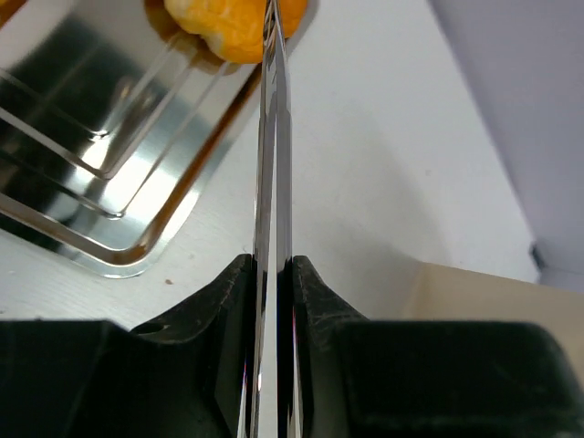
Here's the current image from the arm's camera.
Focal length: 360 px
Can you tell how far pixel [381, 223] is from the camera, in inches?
Maybe 19.2 inches.

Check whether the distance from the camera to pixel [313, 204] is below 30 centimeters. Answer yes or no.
no

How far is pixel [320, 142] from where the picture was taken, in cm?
About 40.4 centimeters.

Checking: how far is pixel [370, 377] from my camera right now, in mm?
31 millimeters or so.

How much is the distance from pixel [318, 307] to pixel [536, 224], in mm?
My estimate is 911 millimeters.

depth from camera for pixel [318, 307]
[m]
0.089 meters.

